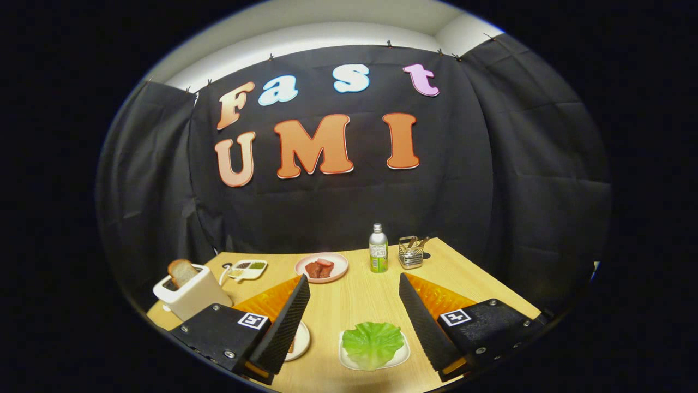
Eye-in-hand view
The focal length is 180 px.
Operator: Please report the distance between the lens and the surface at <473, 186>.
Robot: ~28.9in
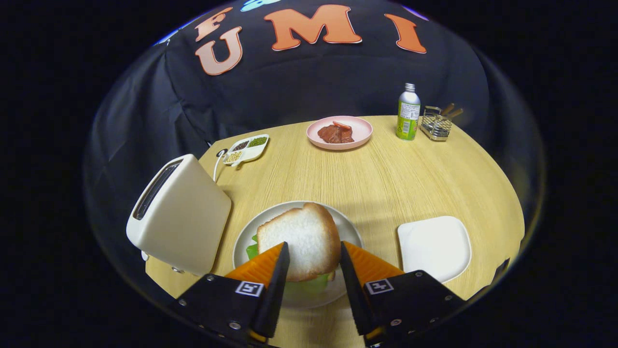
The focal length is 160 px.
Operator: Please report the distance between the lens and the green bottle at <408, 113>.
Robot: ~13.4in
